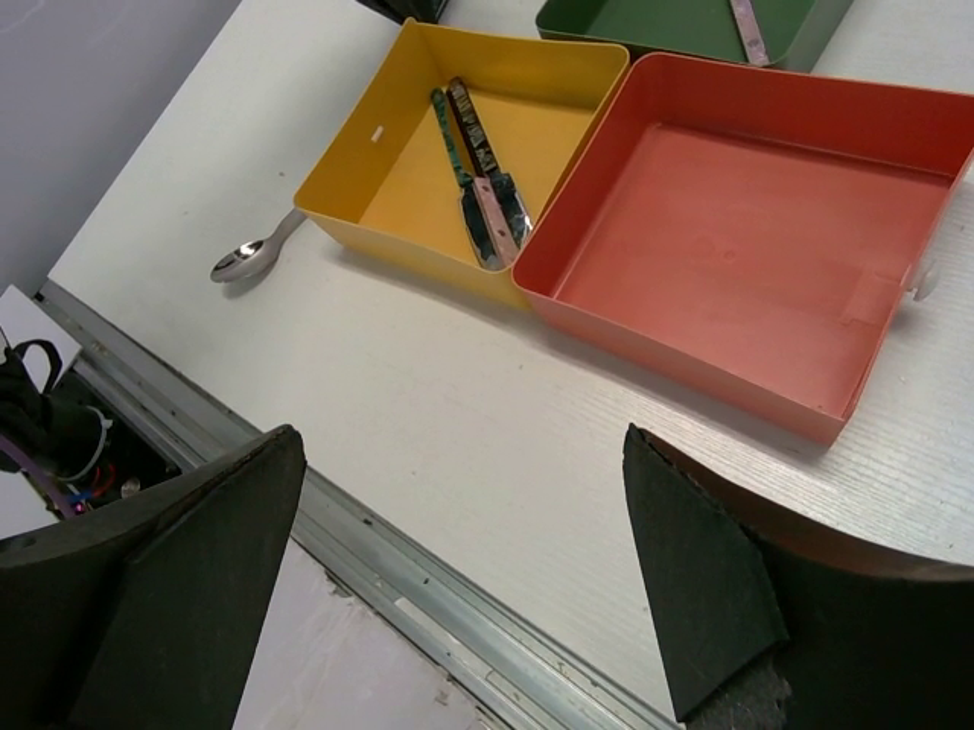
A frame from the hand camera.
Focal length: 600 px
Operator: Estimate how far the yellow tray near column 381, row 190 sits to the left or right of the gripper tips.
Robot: 3.5 inches to the left
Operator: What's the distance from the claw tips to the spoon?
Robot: 17.0 inches
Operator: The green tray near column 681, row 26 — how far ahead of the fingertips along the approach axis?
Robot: 16.2 inches
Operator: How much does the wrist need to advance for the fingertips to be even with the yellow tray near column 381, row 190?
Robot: 14.3 inches
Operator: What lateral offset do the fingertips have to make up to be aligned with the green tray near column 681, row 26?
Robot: 6.0 inches to the right
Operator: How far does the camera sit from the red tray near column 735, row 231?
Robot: 15.0 inches
